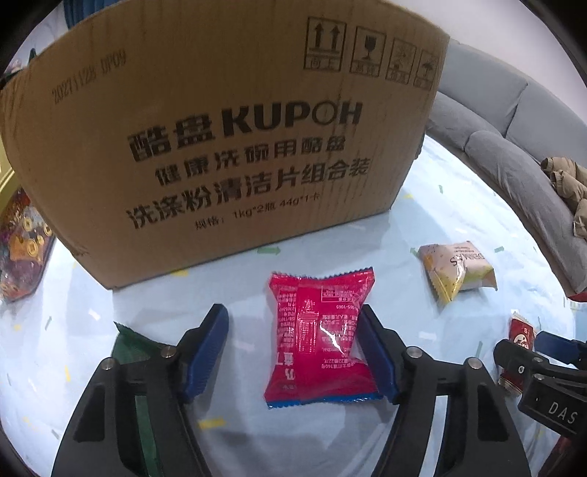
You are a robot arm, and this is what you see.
- real distance the tall cardboard box @ (220, 146) to the pink snack packet @ (318, 337) (mm): 88
- the spot at (335, 242) or the tall cardboard box @ (220, 146) farther away: spot at (335, 242)
- more remote of the spot at (247, 212) and the pink snack packet @ (318, 337): spot at (247, 212)
- estimated depth of the spot at (407, 341) (mm): 112
- the green packet @ (135, 348) depth (mm): 92
- viewer distance to the spot at (230, 317) (mm): 120
